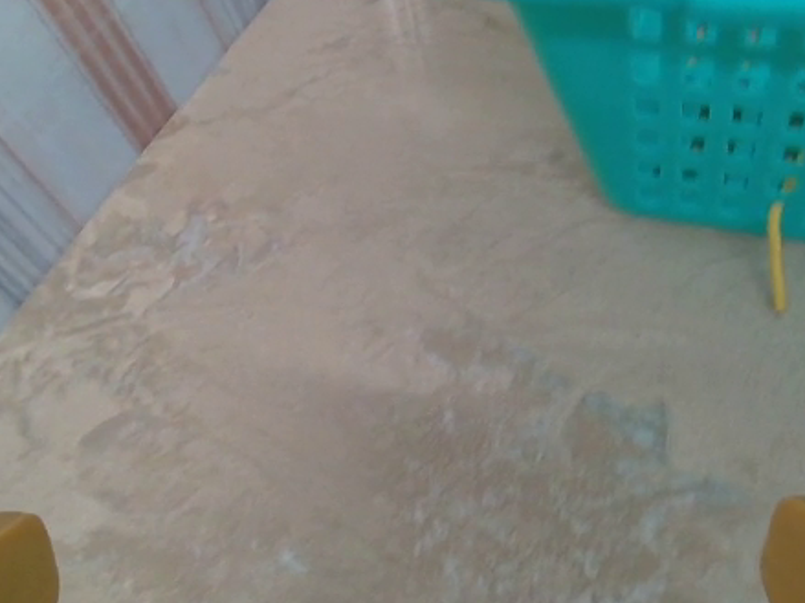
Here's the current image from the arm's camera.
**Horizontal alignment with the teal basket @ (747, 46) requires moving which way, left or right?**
Right, judging by the image.

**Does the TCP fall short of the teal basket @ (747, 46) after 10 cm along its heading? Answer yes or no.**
No.

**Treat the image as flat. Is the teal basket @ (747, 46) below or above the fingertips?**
In the image, the teal basket @ (747, 46) is above the fingertips.

